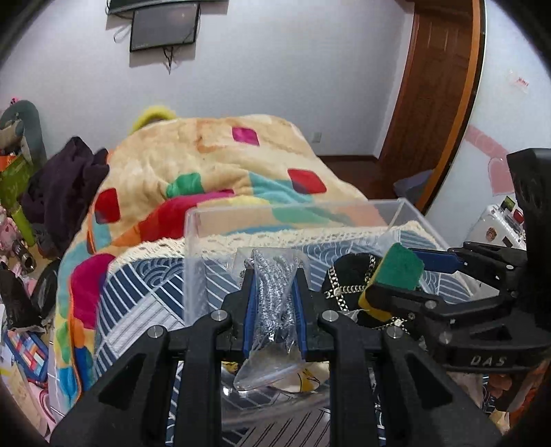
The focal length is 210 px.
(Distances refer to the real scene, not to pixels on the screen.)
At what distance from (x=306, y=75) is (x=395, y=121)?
108.7 cm

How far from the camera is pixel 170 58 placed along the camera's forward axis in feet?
2.776

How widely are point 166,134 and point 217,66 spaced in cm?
84.8

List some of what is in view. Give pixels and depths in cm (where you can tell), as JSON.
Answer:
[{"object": "wooden door", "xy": [437, 86]}, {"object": "dark garment", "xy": [65, 186]}, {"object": "clear plastic box", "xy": [193, 241]}, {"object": "blue patterned cloth", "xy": [138, 292], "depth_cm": 17.0}, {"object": "bagged steel wool scourer", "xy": [276, 292], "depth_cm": 10.8}, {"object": "colourful blanket", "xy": [207, 165], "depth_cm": 49.3}]

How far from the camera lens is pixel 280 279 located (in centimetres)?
11.4

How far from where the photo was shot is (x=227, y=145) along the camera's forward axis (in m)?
0.550

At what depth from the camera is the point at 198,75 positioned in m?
1.004

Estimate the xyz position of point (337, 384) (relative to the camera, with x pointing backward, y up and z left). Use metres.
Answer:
(-0.045, -0.046, -0.017)

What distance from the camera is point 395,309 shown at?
10.2 centimetres

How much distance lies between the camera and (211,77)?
104.8 cm

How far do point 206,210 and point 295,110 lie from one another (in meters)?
1.551

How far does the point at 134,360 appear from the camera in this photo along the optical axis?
0.159 feet

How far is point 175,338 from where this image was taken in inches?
2.63

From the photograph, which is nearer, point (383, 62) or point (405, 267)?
point (405, 267)

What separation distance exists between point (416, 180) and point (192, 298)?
181.1 centimetres

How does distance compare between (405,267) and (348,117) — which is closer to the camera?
(405,267)

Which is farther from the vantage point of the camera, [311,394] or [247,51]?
[247,51]

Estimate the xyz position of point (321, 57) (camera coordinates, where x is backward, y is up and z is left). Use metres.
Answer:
(-1.199, 1.226, -0.337)
